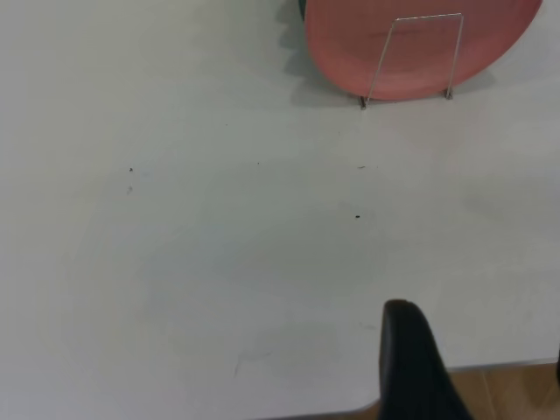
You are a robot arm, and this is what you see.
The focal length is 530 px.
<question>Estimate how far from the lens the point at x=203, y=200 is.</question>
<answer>48.6 centimetres</answer>
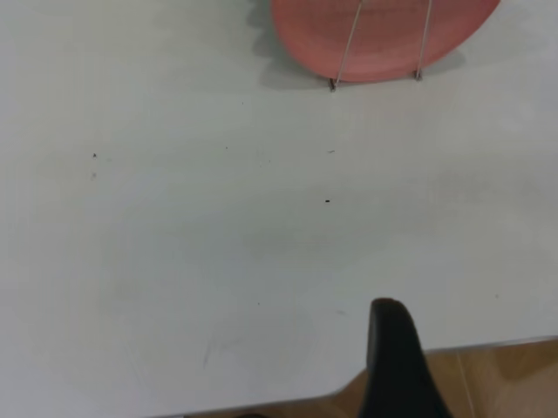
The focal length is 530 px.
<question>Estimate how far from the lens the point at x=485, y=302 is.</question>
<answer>43.0 centimetres</answer>
